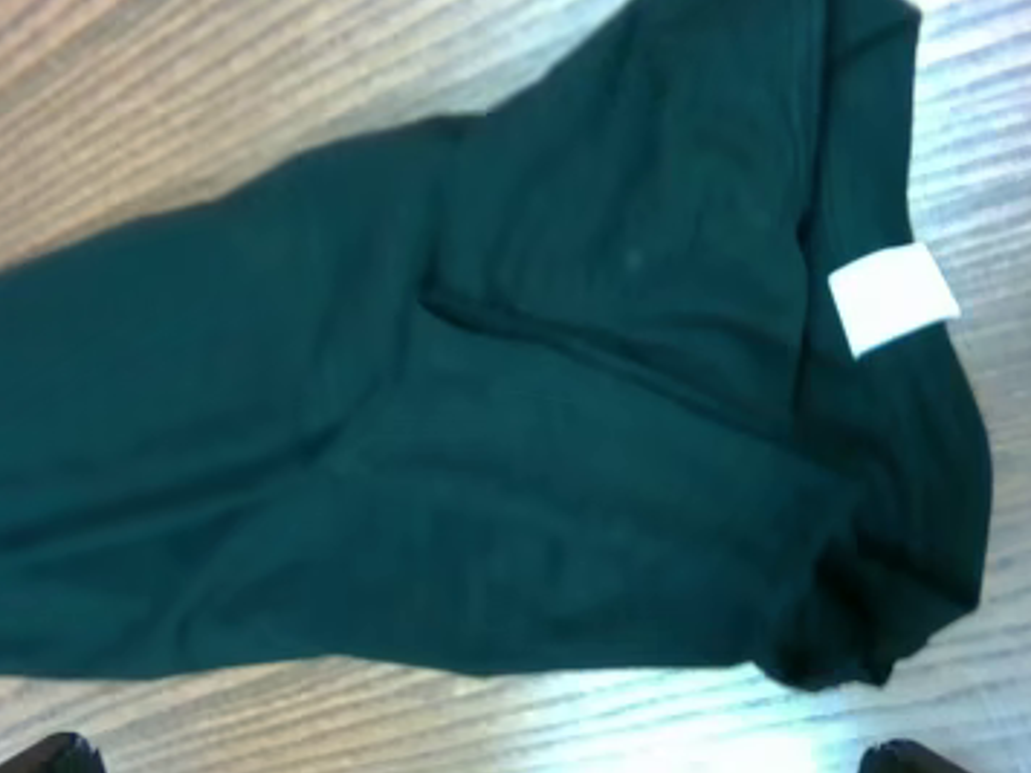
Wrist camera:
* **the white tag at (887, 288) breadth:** 0.033 m
